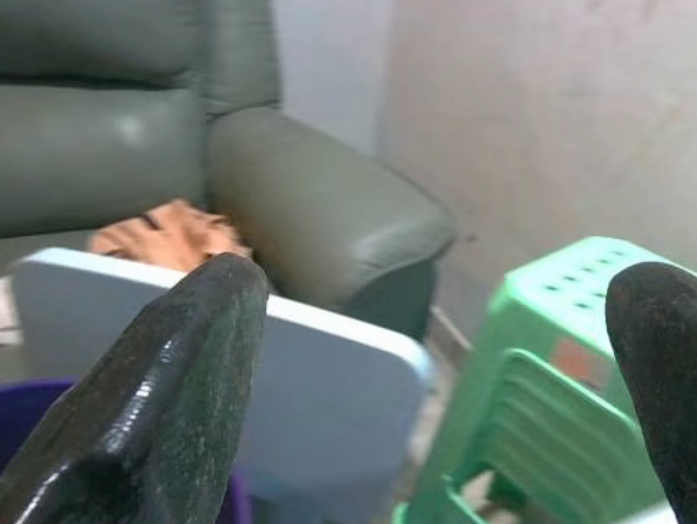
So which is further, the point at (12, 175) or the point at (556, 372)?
The point at (12, 175)
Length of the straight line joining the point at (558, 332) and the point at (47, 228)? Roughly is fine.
Roughly 32 inches
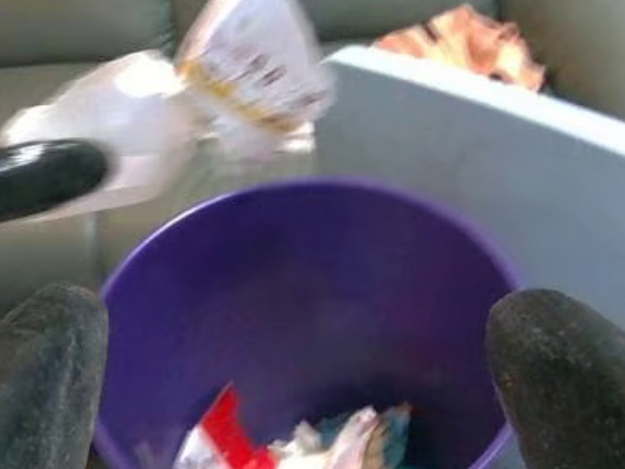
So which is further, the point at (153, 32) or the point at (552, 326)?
The point at (153, 32)
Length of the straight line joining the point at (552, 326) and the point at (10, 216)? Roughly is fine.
Roughly 9 inches
